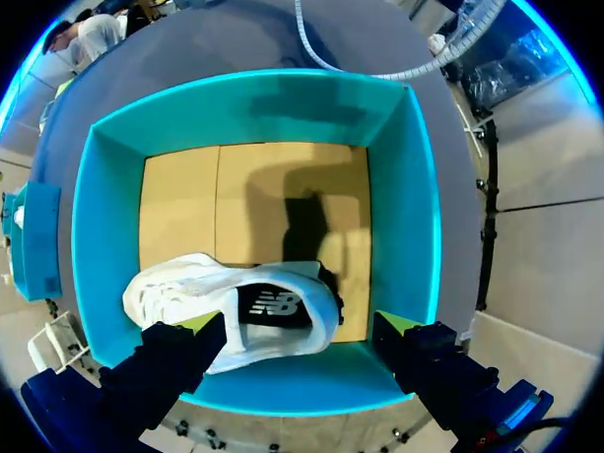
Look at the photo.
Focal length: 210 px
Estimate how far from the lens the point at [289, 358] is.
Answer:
0.214 metres.
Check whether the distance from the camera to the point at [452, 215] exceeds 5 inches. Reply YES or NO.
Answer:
YES.
